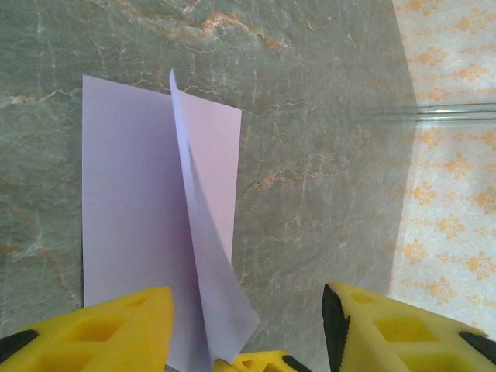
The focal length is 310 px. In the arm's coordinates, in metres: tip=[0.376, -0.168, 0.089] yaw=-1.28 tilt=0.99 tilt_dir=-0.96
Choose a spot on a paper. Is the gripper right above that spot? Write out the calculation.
Paper: at (132, 194)
Spot straight below the gripper: (111, 248)
Gap right in the image ~ 0.013 m
Gap up in the image ~ 0.022 m
Image right, in the arm's axes = (cos(yaw), sin(yaw)) = (cos(-1.28), sin(-1.28)) = (0.287, -0.958)
Image up, in the arm's axes = (-sin(yaw), cos(yaw)) = (0.958, 0.287)
Move = gap right * image right + gap up * image up = 0.013 * (0.287, -0.958) + 0.022 * (0.958, 0.287) = (0.025, -0.006) m
Target = tip + move = (0.376, -0.168) + (0.025, -0.006) = (0.401, -0.174) m
Length of the move = sqrt(0.025**2 + (-0.006)**2) = 0.026 m
Lined up (within 0.02 m)? 0.026 >= 0.02, so no
